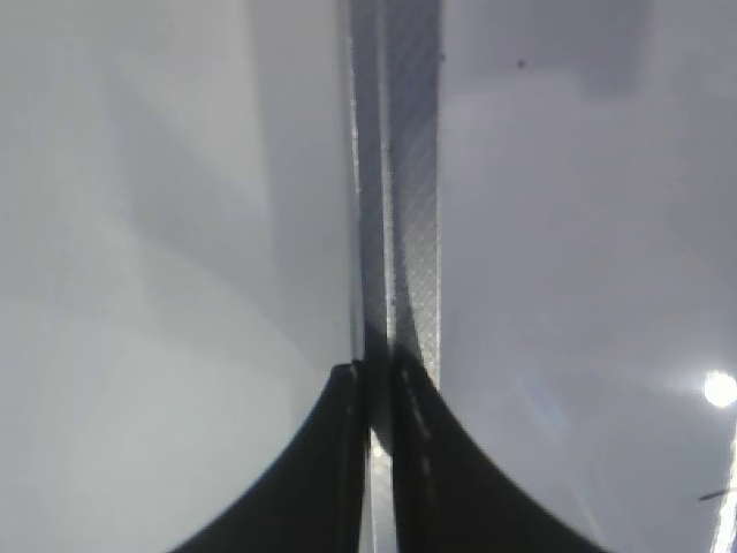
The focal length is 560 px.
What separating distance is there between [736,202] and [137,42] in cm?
16.4

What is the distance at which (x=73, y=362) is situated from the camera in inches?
6.20

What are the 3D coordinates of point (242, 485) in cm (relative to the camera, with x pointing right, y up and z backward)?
(-4.0, -7.2, -17.9)

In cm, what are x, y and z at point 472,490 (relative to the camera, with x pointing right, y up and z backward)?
(1.4, -3.0, -7.4)

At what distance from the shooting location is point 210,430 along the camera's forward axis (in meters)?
0.171

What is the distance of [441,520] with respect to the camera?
0.067 m

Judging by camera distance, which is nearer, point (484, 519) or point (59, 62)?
point (484, 519)

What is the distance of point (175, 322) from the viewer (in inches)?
6.18

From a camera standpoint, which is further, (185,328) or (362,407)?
(185,328)

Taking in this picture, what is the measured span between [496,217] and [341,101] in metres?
0.055

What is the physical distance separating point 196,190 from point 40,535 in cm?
12.2

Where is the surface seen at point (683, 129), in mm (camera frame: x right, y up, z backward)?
(87, 35, -158)

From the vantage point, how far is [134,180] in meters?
0.142

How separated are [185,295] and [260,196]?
0.035 meters

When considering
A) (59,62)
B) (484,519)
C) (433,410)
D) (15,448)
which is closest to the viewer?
(484,519)

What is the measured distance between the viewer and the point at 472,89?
5.81 inches

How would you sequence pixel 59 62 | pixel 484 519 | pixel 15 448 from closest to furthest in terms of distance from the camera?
pixel 484 519
pixel 59 62
pixel 15 448

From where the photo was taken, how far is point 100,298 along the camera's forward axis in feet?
0.499

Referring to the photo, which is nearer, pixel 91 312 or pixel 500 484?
pixel 500 484

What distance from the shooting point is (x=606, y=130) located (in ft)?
0.509

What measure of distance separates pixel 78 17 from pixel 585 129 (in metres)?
0.128

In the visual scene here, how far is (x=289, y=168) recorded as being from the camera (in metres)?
0.146

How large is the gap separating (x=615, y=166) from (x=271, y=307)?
10.4cm
